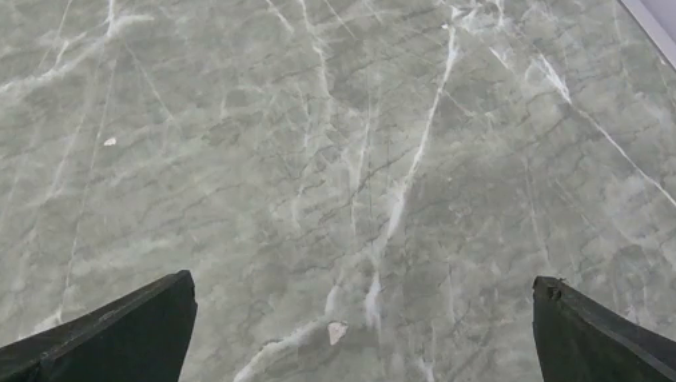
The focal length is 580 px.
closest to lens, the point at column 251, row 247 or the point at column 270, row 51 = The point at column 251, row 247
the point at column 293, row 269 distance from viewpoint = 22.9 cm
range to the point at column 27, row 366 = 8.9 cm
